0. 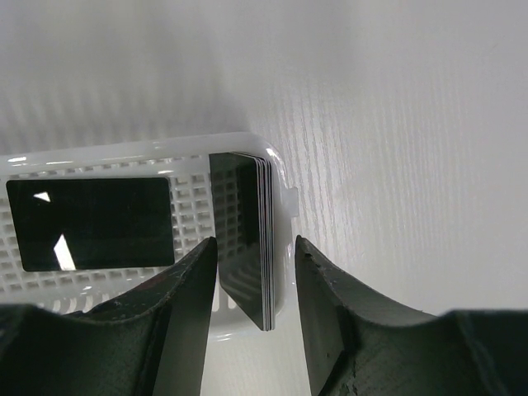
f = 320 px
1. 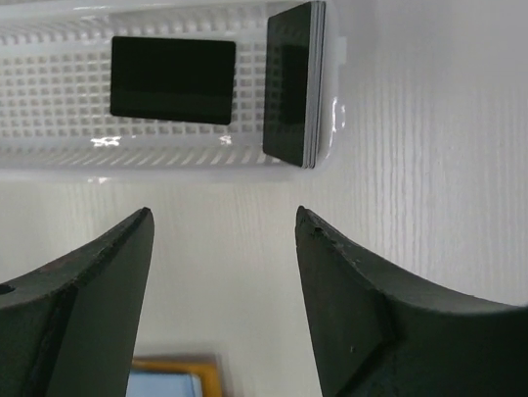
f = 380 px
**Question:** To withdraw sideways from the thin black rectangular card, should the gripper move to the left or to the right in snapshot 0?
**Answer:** Right.

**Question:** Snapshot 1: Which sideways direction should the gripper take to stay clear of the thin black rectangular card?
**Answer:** Right.

